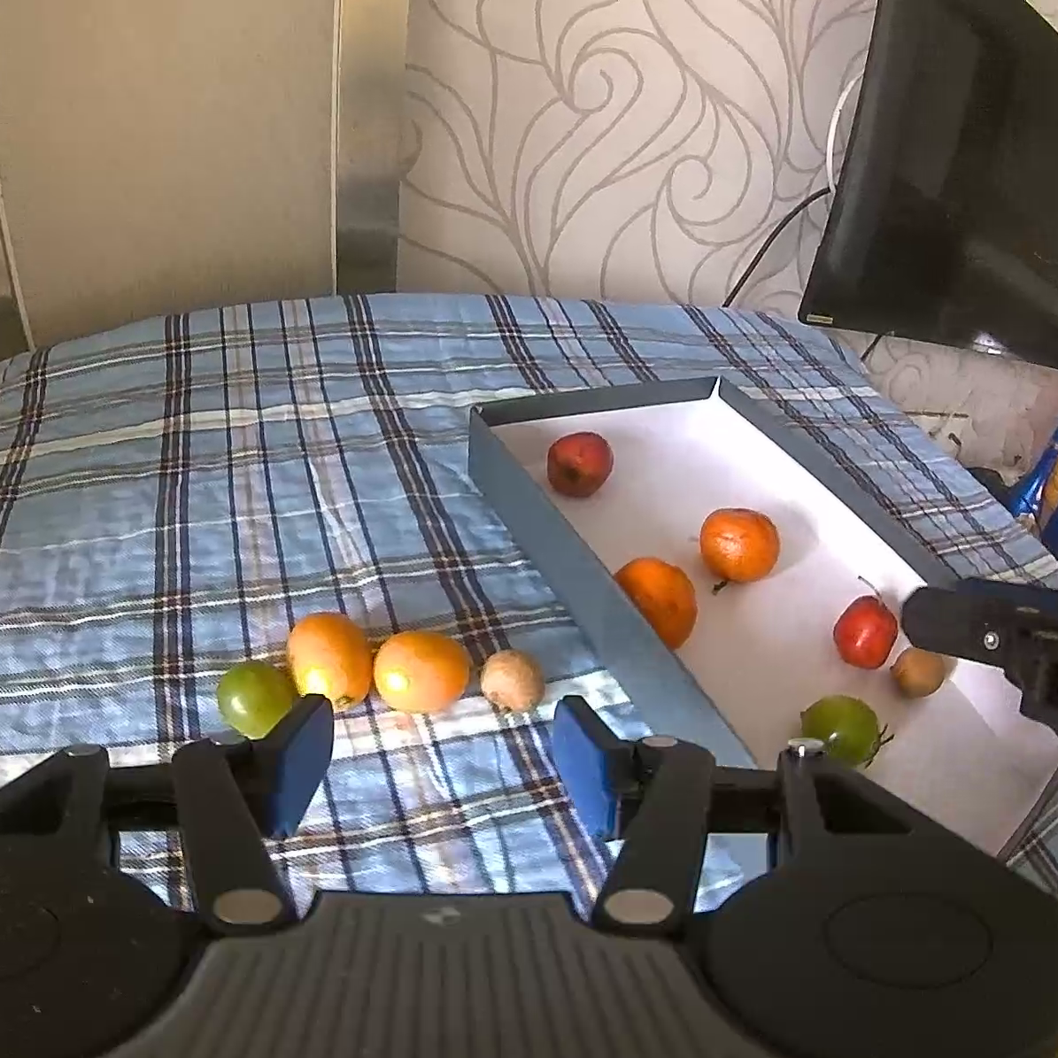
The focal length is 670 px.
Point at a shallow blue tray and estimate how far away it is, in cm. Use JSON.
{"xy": [540, 523], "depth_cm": 28.1}
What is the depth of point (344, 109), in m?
0.42
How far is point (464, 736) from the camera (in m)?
0.24
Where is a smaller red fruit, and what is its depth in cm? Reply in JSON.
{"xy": [863, 631], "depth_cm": 24.7}
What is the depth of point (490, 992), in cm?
4.7
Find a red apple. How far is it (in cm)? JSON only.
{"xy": [580, 463], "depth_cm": 32.0}
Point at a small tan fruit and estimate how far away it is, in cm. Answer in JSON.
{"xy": [512, 680], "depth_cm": 23.7}
